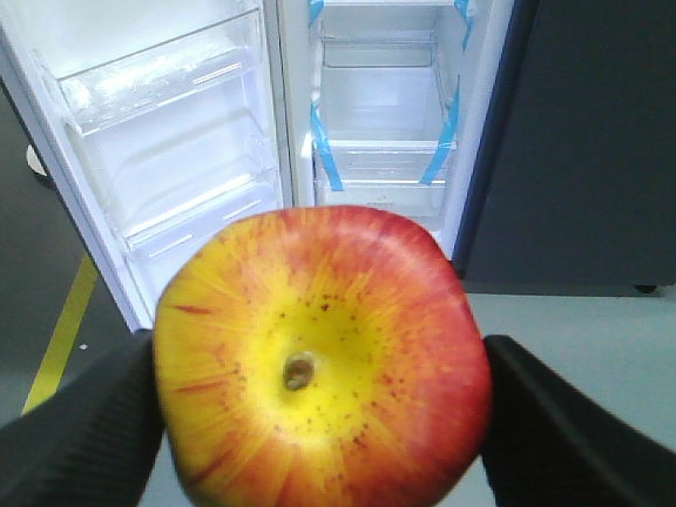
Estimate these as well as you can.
I'd like to know how much farther the spot at (x=143, y=122) is than the spot at (x=313, y=444) from where the camera is. Give it in metres.
0.710

Camera distance of the spot at (x=572, y=211) in metres?
1.150

I need to know: is the spot at (x=195, y=81) over 1.1 meters from the camera? Yes or no?
No

From the camera's viewpoint, is the spot at (x=424, y=457) closer in than the spot at (x=493, y=182)? Yes or no?
Yes

